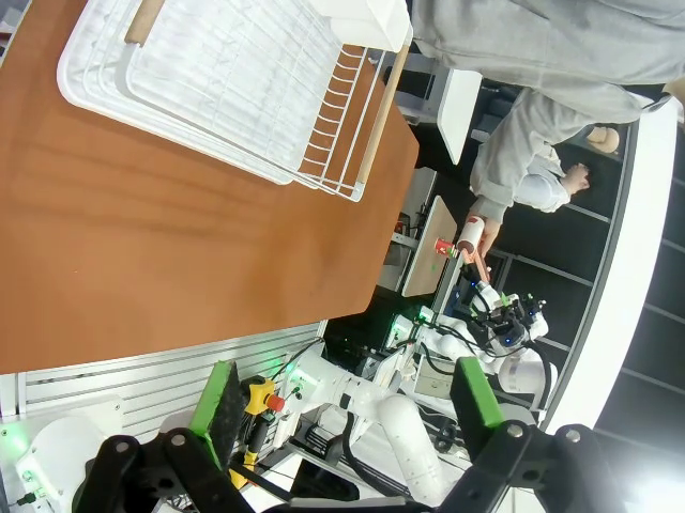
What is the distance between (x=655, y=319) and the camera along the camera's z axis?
2.71m

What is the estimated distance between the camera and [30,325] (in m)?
0.29

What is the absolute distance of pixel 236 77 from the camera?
442 mm

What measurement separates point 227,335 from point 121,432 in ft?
0.87

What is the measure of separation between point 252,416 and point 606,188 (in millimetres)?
3410

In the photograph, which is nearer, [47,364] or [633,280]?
[47,364]

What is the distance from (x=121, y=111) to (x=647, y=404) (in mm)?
4241

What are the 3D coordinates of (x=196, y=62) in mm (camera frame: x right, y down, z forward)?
(-164, -226, 376)

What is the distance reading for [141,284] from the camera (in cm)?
42.3

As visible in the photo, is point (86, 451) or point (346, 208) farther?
point (346, 208)

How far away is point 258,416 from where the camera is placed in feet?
3.11

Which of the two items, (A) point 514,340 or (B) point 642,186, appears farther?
(B) point 642,186

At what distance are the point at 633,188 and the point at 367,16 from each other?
3403mm

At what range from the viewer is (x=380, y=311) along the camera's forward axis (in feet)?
6.79

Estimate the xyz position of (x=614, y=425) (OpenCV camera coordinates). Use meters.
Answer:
(2.618, 1.573, 2.832)

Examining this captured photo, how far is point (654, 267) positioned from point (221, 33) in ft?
12.46

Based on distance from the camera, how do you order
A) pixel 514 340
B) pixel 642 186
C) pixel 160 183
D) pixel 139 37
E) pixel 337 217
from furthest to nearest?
1. pixel 642 186
2. pixel 514 340
3. pixel 337 217
4. pixel 160 183
5. pixel 139 37

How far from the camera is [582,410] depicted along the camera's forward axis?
2.90m

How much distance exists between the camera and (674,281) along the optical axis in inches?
103.39

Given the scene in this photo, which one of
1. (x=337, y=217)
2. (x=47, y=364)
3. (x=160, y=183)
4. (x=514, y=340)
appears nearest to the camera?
(x=47, y=364)

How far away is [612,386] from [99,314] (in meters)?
3.80

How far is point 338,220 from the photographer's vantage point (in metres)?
0.88

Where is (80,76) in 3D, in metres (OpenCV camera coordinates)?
(-0.233, -0.166, 0.261)
